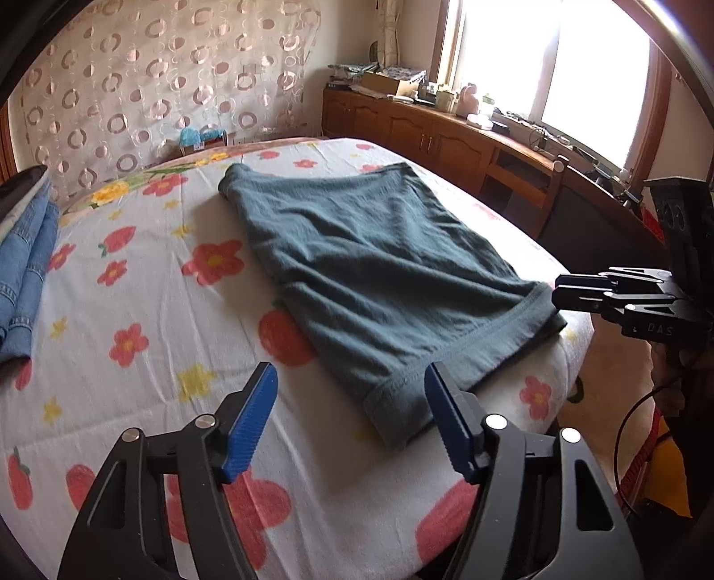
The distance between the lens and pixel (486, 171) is 101 centimeters.
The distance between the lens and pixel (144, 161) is 124 centimeters.
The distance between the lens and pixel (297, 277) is 17 centimeters.
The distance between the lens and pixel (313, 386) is 14 centimeters.
